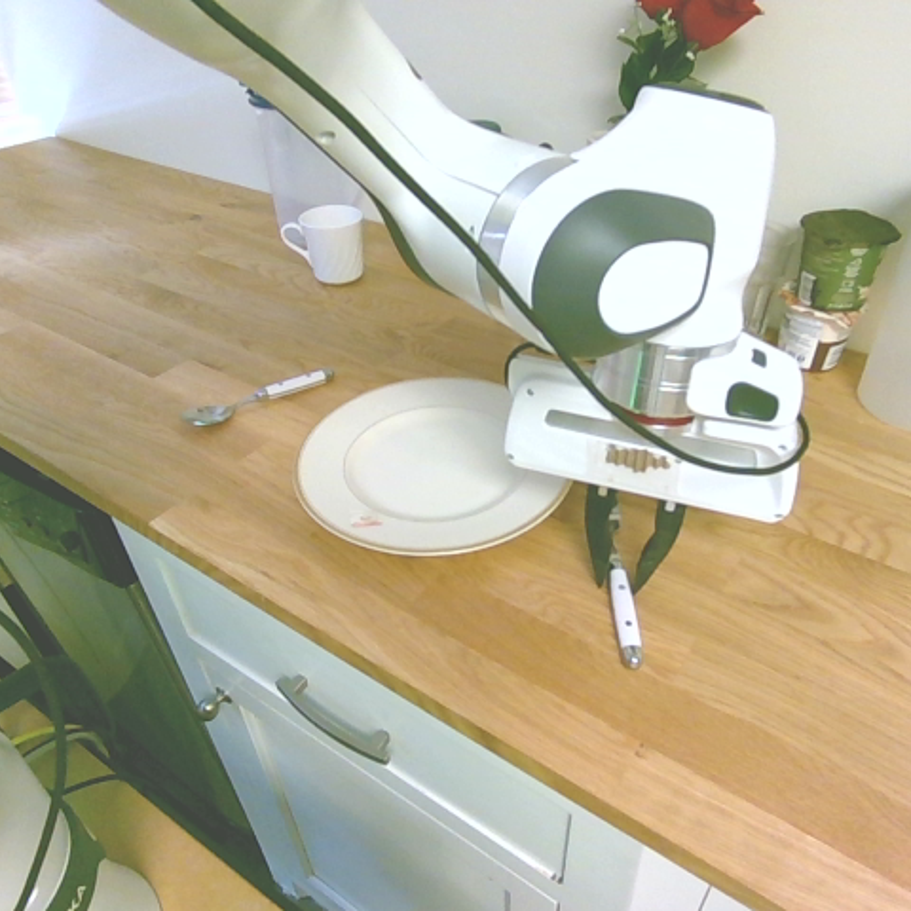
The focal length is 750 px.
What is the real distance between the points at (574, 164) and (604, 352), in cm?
9.1
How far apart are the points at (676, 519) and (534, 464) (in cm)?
10.6
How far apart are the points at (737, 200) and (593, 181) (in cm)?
8.9
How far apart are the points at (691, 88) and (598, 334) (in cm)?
13.4
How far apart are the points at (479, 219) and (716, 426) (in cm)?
19.3
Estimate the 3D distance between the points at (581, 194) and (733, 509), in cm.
24.8
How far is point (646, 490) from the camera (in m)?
0.512
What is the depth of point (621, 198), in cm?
34.2
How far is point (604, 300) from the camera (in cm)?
35.0
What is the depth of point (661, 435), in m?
0.490
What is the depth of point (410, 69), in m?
0.376
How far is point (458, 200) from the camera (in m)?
0.391
